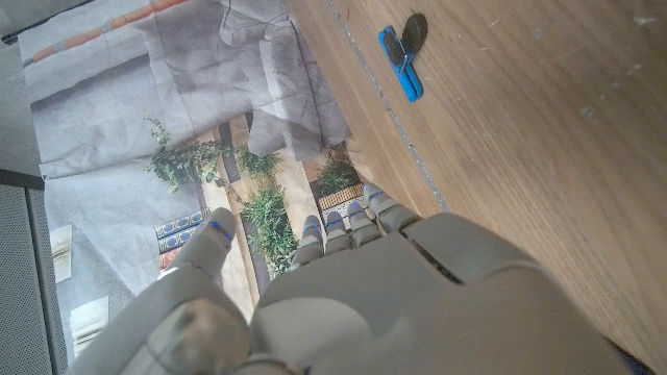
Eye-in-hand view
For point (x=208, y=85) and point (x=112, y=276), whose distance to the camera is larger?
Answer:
point (x=208, y=85)
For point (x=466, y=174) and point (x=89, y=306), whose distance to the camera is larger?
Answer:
point (x=89, y=306)
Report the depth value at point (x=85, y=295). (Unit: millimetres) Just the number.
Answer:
546
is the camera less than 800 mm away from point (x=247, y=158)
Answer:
yes
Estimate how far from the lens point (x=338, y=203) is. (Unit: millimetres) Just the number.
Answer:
555
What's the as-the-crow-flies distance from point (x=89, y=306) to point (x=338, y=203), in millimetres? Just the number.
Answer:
613
